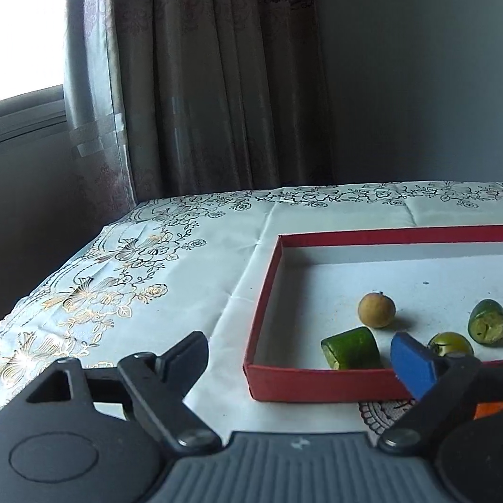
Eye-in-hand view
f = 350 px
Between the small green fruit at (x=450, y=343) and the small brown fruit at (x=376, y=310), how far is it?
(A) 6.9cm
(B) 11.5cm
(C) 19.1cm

A

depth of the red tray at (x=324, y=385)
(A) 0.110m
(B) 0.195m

B

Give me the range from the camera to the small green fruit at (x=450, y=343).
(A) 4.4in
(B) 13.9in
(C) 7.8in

C

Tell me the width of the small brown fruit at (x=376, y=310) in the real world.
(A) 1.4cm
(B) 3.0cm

B

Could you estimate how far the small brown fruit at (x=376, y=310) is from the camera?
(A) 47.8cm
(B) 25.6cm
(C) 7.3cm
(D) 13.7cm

B

